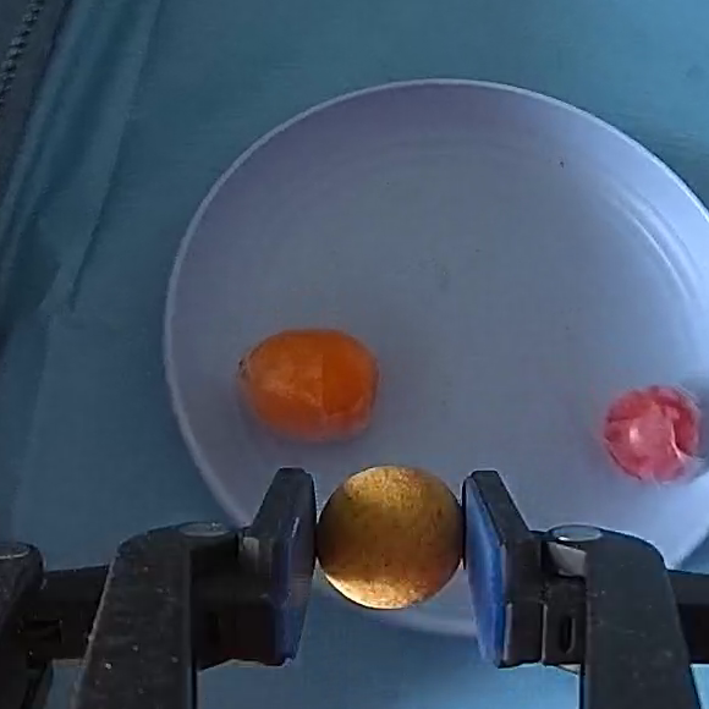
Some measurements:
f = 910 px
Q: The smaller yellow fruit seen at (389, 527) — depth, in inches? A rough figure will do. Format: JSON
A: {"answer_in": 5}
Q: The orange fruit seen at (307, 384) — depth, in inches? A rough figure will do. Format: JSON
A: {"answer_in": 11}
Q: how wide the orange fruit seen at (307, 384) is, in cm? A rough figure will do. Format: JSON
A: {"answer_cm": 4}
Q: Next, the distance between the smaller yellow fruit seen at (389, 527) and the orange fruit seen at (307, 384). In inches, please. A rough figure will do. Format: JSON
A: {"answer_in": 6}
